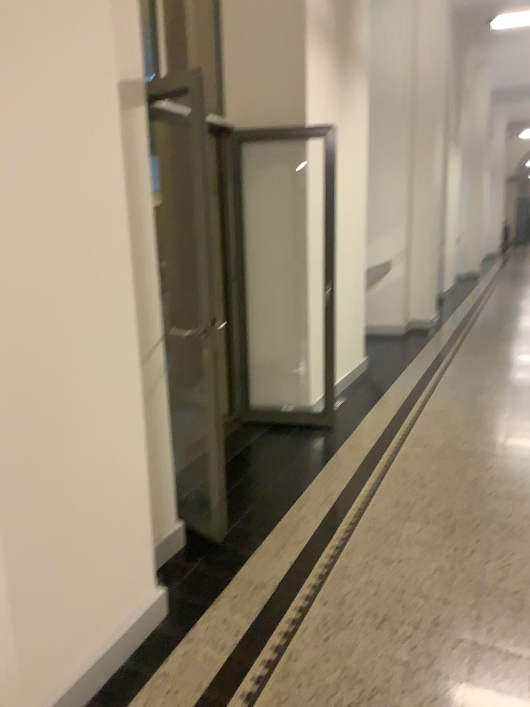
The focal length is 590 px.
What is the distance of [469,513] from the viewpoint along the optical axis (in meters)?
3.11

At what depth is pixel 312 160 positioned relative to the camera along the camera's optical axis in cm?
396

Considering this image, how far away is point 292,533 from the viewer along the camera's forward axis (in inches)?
116

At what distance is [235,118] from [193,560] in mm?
2943

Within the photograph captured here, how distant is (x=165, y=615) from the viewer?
7.66 feet

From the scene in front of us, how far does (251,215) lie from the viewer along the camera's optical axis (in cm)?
427

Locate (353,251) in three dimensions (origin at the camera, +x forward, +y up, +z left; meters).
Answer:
(4.73, 0.76, -0.72)

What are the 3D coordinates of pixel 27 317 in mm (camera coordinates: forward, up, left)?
(1646, 79, 664)

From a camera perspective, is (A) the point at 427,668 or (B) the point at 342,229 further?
(B) the point at 342,229

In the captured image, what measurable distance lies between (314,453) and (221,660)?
6.40ft

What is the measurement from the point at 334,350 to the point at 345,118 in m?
1.79

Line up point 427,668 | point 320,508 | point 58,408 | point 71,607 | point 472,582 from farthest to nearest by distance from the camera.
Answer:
point 320,508
point 472,582
point 427,668
point 71,607
point 58,408

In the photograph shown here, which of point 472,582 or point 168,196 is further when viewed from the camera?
point 168,196

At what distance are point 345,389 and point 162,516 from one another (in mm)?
2594

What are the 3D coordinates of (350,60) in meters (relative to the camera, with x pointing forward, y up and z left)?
(4.36, 2.12, -0.64)

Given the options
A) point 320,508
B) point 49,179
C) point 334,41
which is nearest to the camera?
point 49,179

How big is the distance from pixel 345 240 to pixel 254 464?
74.5 inches

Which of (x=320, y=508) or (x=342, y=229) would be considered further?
(x=342, y=229)

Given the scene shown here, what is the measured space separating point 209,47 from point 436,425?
3159mm

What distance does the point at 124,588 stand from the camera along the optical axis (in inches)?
83.2

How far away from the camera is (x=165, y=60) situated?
3.96 meters

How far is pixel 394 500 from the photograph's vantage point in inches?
130

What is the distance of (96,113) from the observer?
1.82 metres
